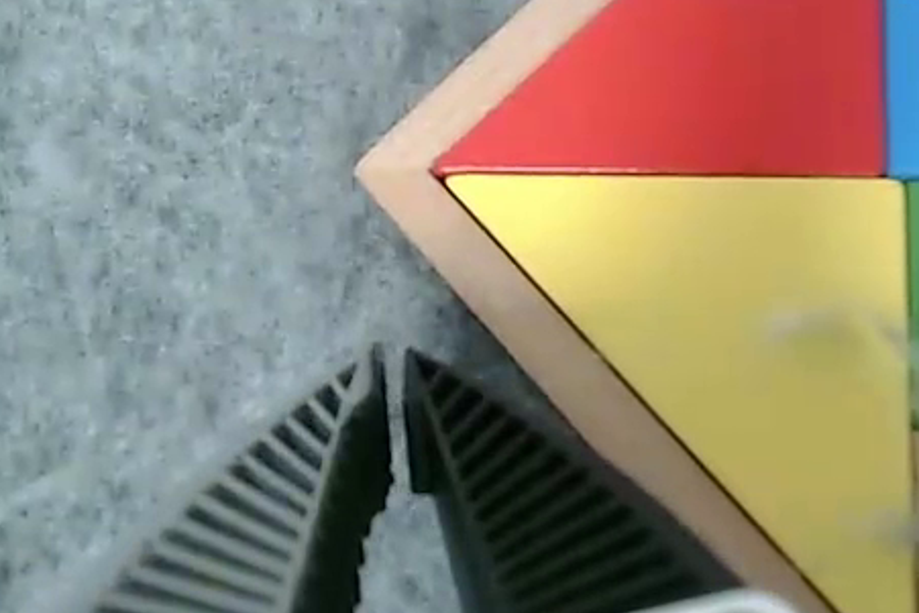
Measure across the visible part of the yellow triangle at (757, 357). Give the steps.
Actual size ~ 4.4 cm
Opposite edges: (675, 433), (905, 222)
Size in the image = sqrt((905 - 675)**2 + (433 - 222)**2) = 312 px
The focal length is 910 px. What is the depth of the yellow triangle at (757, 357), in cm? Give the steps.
Distance from the camera = focal length * actual size / size in the image = 910 * 4.4 / 312 = 12.8 cm
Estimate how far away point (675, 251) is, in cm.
13.5
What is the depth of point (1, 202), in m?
0.165
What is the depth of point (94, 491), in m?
0.152
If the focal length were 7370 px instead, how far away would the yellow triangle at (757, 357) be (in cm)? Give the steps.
Distance from the camera = focal length * actual size / size in the image = 7370 * 4.4 / 312 = 103.9 cm
